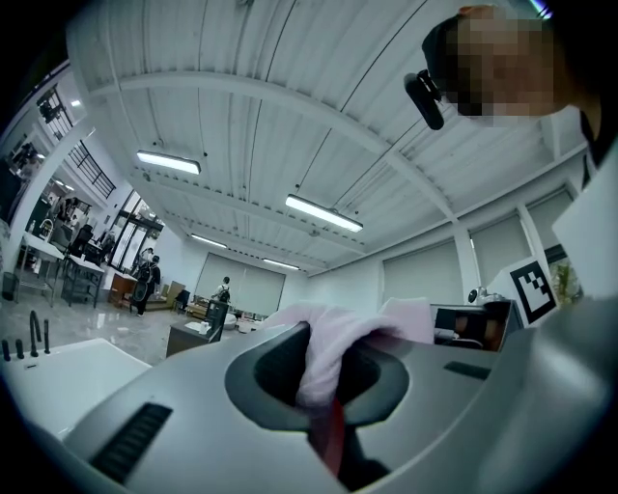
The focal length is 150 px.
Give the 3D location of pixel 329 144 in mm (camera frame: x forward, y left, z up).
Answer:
(1392, -184, 1153)

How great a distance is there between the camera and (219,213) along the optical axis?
3.114m

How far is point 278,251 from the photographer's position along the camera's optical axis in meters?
4.397

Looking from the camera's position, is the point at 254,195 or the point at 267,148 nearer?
the point at 267,148

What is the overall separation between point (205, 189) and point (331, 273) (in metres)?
4.161

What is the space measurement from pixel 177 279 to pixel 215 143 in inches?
193.02

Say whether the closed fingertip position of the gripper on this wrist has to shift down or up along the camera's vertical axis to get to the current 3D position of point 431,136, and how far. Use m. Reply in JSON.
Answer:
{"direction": "up", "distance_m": 1.190}

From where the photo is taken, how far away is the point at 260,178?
6.589 feet

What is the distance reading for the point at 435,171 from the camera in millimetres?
1326

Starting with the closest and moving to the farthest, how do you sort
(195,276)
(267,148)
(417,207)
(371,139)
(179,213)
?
1. (371,139)
2. (267,148)
3. (417,207)
4. (179,213)
5. (195,276)

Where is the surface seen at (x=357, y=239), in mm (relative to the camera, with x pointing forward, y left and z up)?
(3164, -996, 215)

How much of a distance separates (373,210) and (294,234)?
6.180 feet

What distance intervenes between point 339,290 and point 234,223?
11.273 ft

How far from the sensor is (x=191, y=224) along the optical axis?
3.635 metres

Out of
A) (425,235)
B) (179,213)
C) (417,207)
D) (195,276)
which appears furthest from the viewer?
(195,276)

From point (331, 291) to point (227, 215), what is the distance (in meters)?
3.622

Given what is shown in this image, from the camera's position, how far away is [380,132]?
1.155m

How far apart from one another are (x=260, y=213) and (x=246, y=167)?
908mm

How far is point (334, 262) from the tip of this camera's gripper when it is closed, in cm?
439.0

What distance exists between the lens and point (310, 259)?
4639 mm

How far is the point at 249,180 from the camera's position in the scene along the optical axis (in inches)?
81.27

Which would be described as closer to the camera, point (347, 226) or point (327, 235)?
point (347, 226)

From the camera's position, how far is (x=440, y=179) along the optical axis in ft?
4.595

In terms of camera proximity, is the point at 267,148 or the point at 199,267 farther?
the point at 199,267

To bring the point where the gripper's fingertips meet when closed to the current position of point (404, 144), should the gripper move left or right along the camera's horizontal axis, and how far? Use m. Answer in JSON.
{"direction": "right", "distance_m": 0.946}

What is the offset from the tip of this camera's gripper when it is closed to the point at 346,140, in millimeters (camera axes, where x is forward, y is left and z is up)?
(1206, -343, 1208)

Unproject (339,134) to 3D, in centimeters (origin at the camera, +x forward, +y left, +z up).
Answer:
(127.4, -27.4, 119.2)
